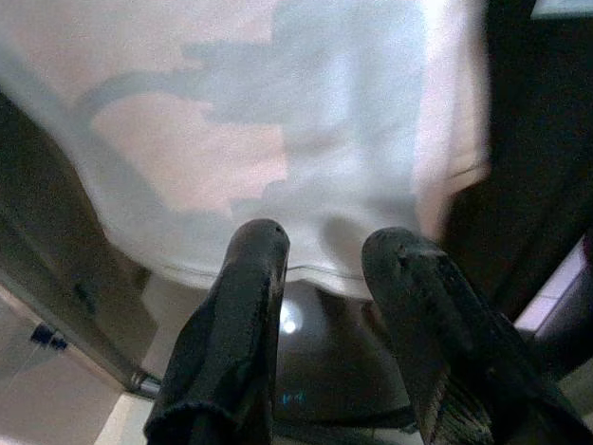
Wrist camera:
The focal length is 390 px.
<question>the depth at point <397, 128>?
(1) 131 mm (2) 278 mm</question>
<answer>1</answer>
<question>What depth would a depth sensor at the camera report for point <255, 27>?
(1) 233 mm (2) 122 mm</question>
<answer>2</answer>
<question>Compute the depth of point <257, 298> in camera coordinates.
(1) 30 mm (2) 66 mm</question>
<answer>2</answer>
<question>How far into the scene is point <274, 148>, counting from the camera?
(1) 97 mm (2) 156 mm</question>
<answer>2</answer>
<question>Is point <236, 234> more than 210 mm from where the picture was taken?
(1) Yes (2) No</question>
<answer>2</answer>
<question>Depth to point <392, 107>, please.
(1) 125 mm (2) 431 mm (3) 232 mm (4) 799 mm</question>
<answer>1</answer>
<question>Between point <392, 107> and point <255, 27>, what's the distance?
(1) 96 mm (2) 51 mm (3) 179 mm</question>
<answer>2</answer>
